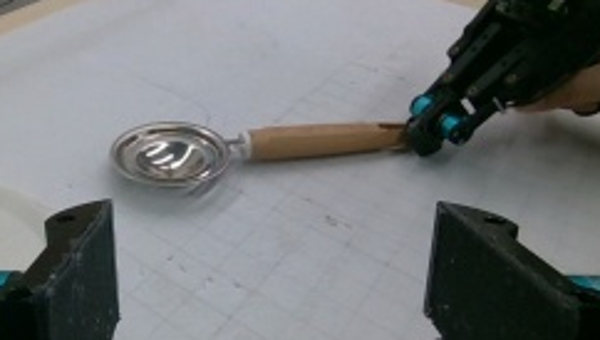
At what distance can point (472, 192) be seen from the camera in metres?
0.354

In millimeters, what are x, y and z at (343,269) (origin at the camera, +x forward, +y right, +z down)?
(286, 22, 52)

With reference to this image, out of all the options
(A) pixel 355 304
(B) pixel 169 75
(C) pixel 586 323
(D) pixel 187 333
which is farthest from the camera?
(B) pixel 169 75

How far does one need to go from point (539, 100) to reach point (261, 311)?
221 mm

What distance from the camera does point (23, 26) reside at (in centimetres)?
46.3

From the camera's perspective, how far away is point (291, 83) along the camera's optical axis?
1.432ft

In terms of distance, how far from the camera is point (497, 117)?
1.427ft

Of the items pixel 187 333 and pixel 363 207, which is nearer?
pixel 187 333

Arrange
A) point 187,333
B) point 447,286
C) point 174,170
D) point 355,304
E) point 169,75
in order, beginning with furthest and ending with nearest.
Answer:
point 169,75, point 174,170, point 355,304, point 187,333, point 447,286

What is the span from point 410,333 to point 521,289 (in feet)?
0.617

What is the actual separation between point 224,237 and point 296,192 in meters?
0.059

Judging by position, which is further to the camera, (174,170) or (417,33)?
(417,33)

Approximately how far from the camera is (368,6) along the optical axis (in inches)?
22.86

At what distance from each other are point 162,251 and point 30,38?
28.5cm

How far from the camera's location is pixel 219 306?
0.253 meters

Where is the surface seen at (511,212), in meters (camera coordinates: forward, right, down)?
(0.345, 0.126, 0.026)

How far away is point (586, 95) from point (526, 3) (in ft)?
0.230

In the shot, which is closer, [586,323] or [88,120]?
[586,323]

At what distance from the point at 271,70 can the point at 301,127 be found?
11.4 cm

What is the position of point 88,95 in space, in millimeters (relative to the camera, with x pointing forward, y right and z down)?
(387, -158, -56)

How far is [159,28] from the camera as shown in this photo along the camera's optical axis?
490mm

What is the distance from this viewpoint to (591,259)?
322 millimetres

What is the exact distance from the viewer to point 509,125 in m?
0.428
